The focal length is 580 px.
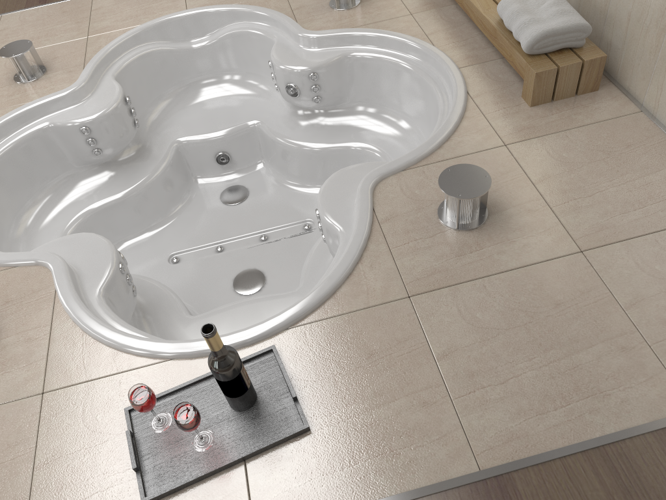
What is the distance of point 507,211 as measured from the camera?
1.73 m

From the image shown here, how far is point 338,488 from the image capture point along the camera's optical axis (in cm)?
125

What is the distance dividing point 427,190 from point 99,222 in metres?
1.59

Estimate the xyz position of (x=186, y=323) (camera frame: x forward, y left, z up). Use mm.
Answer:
(2095, 530, -268)

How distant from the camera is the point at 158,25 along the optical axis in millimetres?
2825

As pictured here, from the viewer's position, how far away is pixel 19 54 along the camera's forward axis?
8.25 ft

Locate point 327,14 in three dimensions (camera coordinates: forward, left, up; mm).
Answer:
(2695, 26, 1098)

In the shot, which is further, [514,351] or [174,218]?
[174,218]

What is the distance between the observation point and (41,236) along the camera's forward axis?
2.50 metres

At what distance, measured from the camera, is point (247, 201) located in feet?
9.37

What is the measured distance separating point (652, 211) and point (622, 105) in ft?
1.69

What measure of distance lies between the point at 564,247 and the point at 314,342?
0.75 meters

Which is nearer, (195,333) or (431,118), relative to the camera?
(195,333)

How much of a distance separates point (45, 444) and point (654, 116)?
2.07 m

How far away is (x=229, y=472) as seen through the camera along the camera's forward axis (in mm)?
1306

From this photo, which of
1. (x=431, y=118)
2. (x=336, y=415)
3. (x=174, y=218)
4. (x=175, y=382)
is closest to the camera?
(x=336, y=415)

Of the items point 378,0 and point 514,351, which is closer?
point 514,351

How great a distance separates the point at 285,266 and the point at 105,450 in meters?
1.28

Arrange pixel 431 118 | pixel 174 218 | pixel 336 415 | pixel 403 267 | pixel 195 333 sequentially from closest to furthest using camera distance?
pixel 336 415, pixel 403 267, pixel 195 333, pixel 431 118, pixel 174 218

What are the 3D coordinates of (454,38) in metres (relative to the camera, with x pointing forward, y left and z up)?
(2.42, -0.51, 0.89)

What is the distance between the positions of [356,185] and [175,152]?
1.25 m

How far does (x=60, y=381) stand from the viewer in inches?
60.0

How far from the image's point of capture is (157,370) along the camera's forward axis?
1510mm
